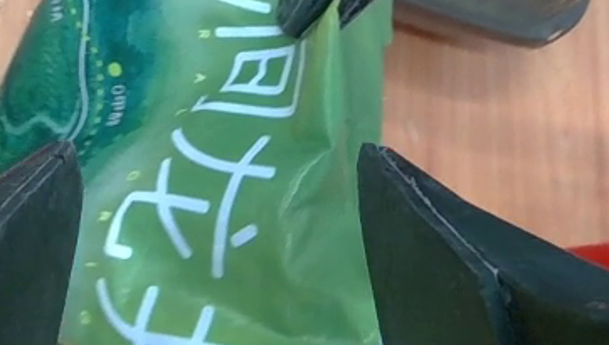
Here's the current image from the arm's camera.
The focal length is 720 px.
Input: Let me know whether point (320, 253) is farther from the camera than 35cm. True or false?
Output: false
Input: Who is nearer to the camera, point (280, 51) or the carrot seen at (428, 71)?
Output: I don't see a carrot.
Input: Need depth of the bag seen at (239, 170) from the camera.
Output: roughly 18.1cm
